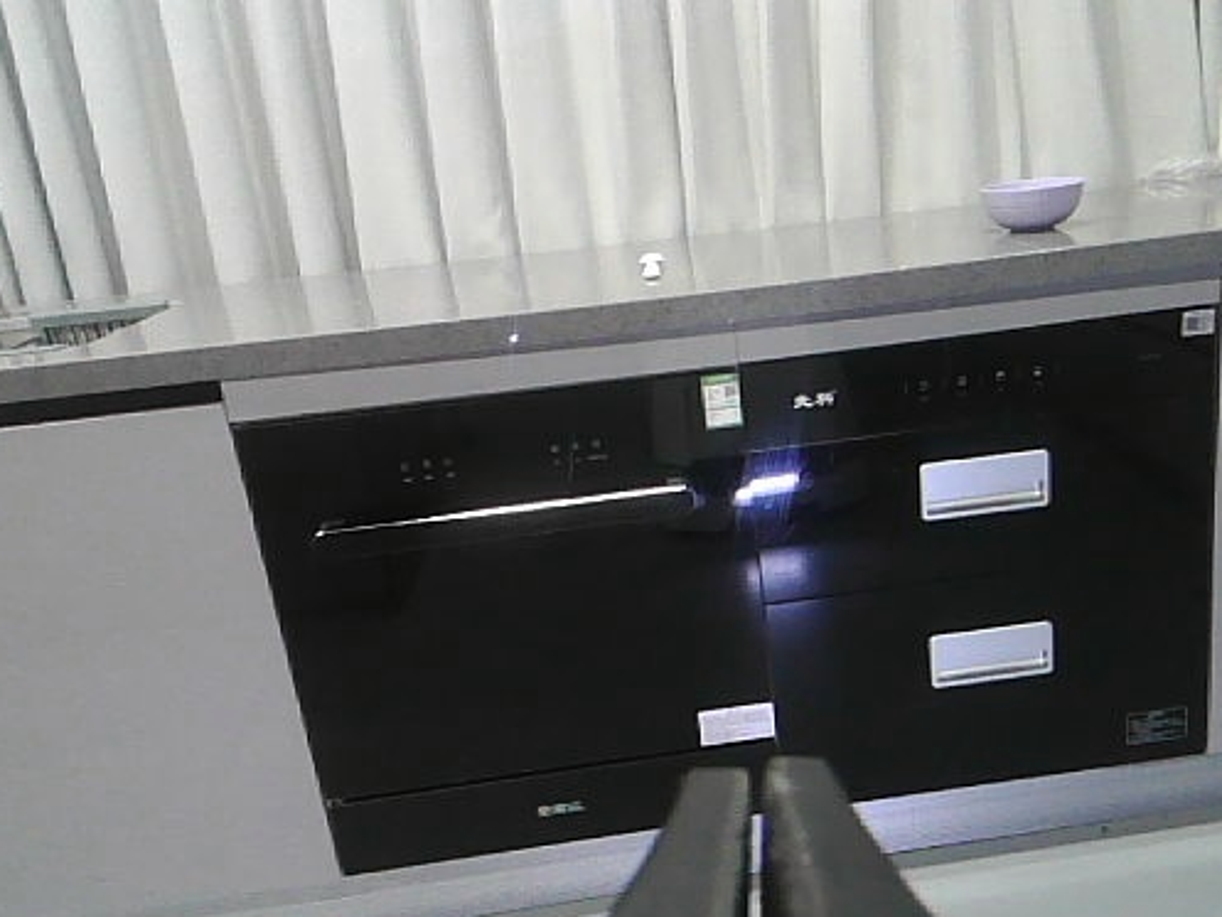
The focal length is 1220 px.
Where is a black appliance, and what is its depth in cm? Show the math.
Pixel: (913, 564)
Edges: (288, 649), (1210, 534)
Size in the image = sqrt((1210 - 288)^2 + (649 - 534)^2) = 929 px
Real size ≈ 116.3 cm
Depth = focal length * real size / size in the image = 1220 * 116.3 / 929 = 152.7 cm
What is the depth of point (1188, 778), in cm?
171.4
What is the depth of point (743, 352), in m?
1.432
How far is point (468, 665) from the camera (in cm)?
151.7
